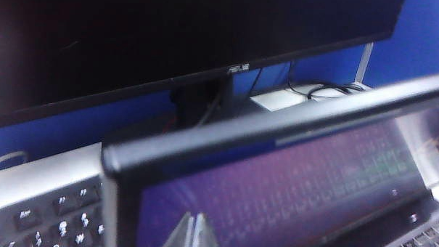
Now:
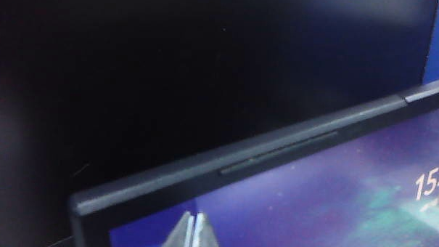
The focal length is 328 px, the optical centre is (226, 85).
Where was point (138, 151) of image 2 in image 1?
[122, 48]
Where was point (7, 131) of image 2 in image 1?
[12, 7]
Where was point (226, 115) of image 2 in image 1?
[201, 31]
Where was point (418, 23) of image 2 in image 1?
out of view
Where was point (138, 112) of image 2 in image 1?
[124, 13]
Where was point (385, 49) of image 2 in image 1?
out of view
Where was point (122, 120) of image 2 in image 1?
[109, 17]
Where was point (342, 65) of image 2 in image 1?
[314, 6]
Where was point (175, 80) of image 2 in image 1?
out of view
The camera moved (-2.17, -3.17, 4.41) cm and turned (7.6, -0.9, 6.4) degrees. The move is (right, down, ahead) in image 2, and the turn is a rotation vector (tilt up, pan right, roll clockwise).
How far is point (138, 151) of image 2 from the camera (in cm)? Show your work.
Match in image 1: (122, 48)
Lens distortion: small
Corrected for the turn = (122, 48) rotated by (-7.6, 0.9, -6.4) degrees = (127, 103)
Parallax in y = 103 - 151 = -48 px
Pixels from centre = 103 - 85 = 18 px
Depth = (focal length * move down - pixels from centre * move ahead) / parallax = (328 * (-3.17) - 18 * 4.41) / (-48) = (-1039.76 - 79.38) / (-48) = -1119.14 / (-48) = 23.3 cm
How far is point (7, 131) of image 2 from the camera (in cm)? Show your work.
Match in image 1: (12, 7)
Lens distortion: small
Corrected for the turn = (12, 7) rotated by (-7.6, 0.9, -6.4) degrees = (18, 75)
Parallax in y = 75 - 131 = -56 px
Pixels from centre = 75 - 85 = -10 px
Depth = (focal length * move down - pixels from centre * move ahead) / parallax = (328 * (-3.17) - (-10) * 4.41) / (-56) = (-1039.76 - (-44.1)) / (-56) = -995.66 / (-56) = 17.8 cm
